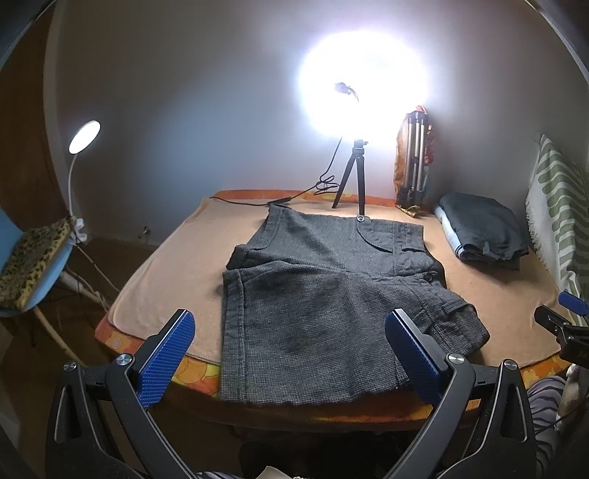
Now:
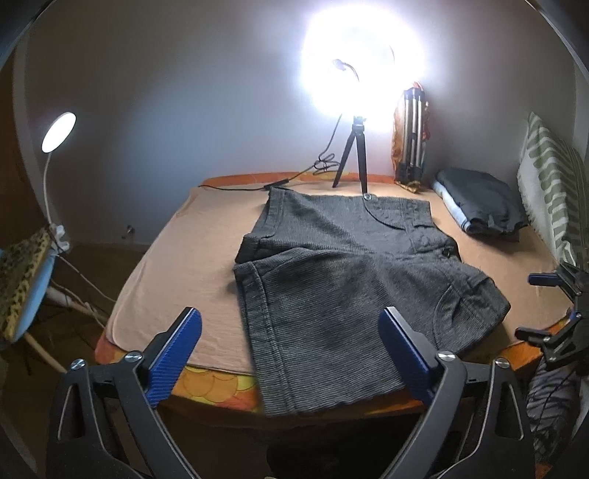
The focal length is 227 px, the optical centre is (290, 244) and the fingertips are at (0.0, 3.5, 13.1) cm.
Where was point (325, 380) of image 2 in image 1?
[279, 379]
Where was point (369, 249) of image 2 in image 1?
[347, 268]
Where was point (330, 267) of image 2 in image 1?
[303, 280]
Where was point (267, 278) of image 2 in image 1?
[248, 285]
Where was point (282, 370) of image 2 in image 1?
[243, 364]
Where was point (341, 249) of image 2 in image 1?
[319, 265]
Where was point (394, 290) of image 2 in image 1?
[363, 308]
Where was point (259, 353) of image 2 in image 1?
[228, 347]
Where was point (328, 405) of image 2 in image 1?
[276, 402]
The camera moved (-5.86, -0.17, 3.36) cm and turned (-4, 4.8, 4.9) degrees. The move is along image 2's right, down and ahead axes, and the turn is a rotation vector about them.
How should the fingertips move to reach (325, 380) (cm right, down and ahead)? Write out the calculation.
Match in image 1: (279, 379)
Lens distortion: too large to triangulate
Depth by eye ≈ 21.4 cm
Right of the camera ≈ 3.8 cm
Down from the camera ≈ 14.8 cm
From the fingertips = (right, down, depth) - fingertips = (3.8, 14.8, 21.4) - (0.0, 3.5, 13.1) = (3.8, 11.3, 8.3) cm
If I closed now, would that point be between the fingertips? no
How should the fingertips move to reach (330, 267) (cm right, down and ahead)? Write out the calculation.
Match in image 1: (303, 280)
Lens distortion: small
Corrected for the turn = (303, 280) rotated by (4, -4.8, -4.9) degrees = (286, 263)
Parallax in x = 286 - 330 = -44 px
Pixels from centre = 286 - 290 = -4 px
Depth = (focal length * move right - pixels from centre * move ahead) / parallax = (227 * (-5.86) - (-4) * 3.36) / (-44) = (-1330.22 - (-13.44)) / (-44) = -1316.78 / (-44) = 29.9 cm
Right of the camera = (x - centre x) * depth / focal length = (330 - 290) * 29.9 / 227 = 5.3 cm
Down from the camera = (y - centre y) * depth / focal length = (267 - 244) * 29.9 / 227 = 3.0 cm
From the fingertips = (right, down, depth) - fingertips = (5.3, 3.0, 29.9) - (0.0, 3.5, 13.1) = (5.3, -0.5, 16.8) cm
If I closed now, would that point be between the fingertips? no
